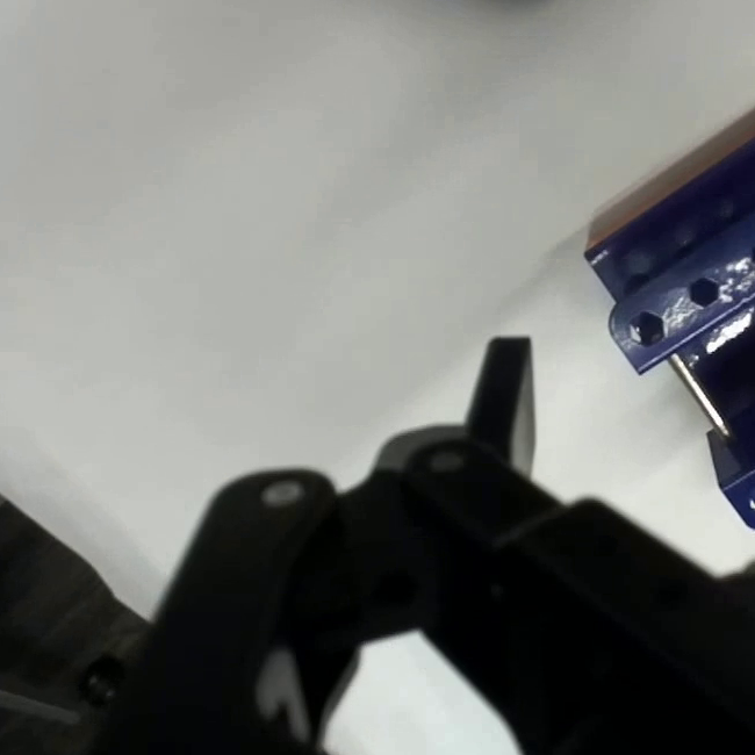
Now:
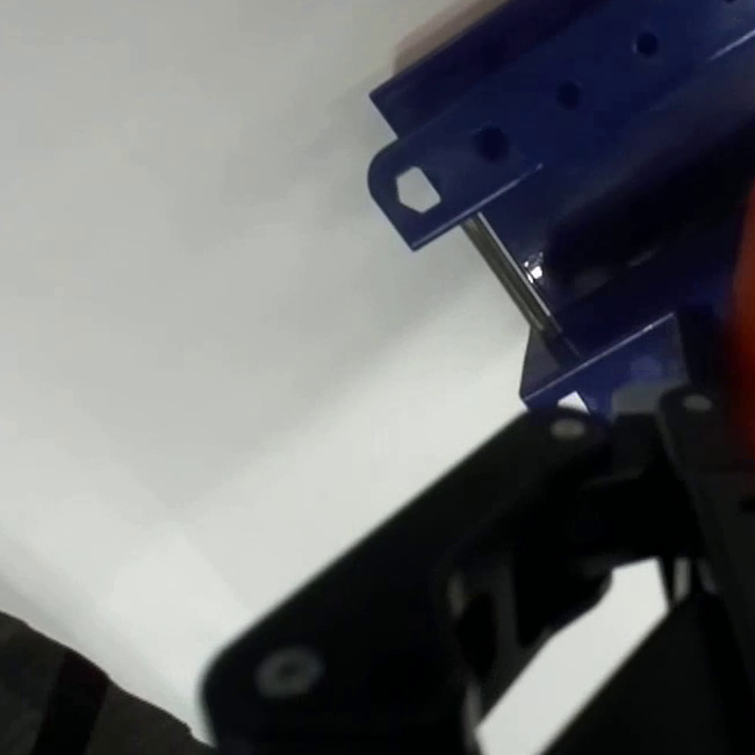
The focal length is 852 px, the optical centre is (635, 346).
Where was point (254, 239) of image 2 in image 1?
[472, 372]
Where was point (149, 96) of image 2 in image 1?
[399, 261]
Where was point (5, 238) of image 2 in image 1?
[275, 377]
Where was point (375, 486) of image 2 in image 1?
hidden
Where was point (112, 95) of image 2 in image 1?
[371, 261]
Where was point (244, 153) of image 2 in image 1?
[470, 303]
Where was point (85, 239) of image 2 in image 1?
[337, 376]
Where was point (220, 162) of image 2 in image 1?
[450, 310]
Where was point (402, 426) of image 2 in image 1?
hidden
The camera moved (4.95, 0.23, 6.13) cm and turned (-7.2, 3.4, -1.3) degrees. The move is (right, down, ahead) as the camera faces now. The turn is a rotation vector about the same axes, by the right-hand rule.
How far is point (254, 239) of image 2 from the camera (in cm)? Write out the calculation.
Same point in image 1: (472, 372)
Lens distortion: small
Corrected for the turn = (472, 372) rotated by (7.2, -3.4, 1.3) degrees = (419, 260)
Parallax in x = 419 - 254 = 165 px
Pixels from centre = 419 - 635 = -216 px
Depth = (focal length × move right - pixels from centre × move ahead) / parallax = (852 × 4.95 - (-216) × 6.13) / 165 = (4217.4 - (-1324.08)) / 165 = 5541.48 / 165 = 33.6 cm
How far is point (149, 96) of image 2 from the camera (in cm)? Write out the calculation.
Same point in image 1: (399, 261)
Lens distortion: small
Corrected for the turn = (399, 261) rotated by (7.2, -3.4, 1.3) degrees = (341, 142)
Parallax in x = 341 - 149 = 192 px
Pixels from centre = 341 - 635 = -294 px
Depth = (focal length × move right - pixels from centre × move ahead) / parallax = (852 × 4.95 - (-294) × 6.13) / 192 = (4217.4 - (-1802.22)) / 192 = 6019.62 / 192 = 31.4 cm
